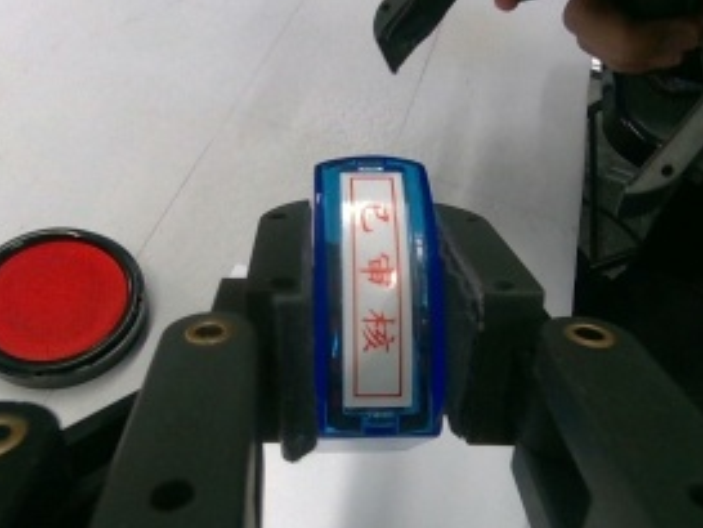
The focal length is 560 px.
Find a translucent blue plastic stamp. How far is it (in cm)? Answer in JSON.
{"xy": [377, 240], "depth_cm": 10.2}
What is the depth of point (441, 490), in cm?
21.1
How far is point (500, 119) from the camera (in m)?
0.335
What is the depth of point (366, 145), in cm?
30.6
